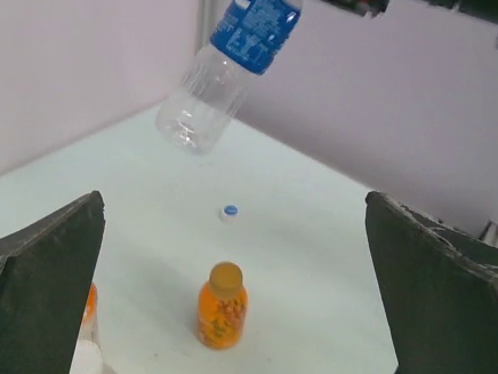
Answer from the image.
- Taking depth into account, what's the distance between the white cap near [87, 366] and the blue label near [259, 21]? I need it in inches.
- 12.2in
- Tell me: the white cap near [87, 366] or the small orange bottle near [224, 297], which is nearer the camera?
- the white cap
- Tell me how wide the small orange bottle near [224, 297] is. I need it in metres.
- 0.058m
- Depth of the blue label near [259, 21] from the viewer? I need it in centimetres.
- 39.7cm
